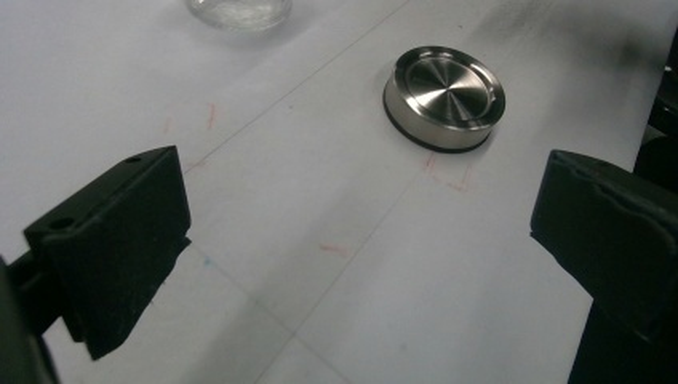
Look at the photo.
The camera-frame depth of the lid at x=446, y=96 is 21 cm.
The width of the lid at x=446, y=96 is 7 cm.
